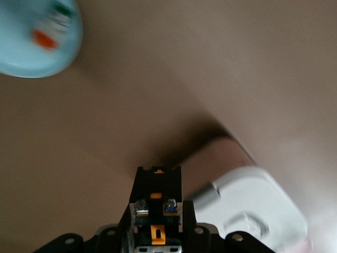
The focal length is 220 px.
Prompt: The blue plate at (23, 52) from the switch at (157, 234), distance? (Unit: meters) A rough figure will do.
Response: approximately 0.39 meters

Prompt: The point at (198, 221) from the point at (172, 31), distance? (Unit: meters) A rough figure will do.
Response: approximately 0.36 meters

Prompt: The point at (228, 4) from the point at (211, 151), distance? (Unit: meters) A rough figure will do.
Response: approximately 0.28 meters

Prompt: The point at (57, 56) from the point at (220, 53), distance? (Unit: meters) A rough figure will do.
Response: approximately 0.29 meters

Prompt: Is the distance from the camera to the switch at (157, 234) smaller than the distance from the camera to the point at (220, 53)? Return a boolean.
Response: true

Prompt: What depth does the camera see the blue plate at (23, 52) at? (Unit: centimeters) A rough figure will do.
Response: approximately 37 centimeters

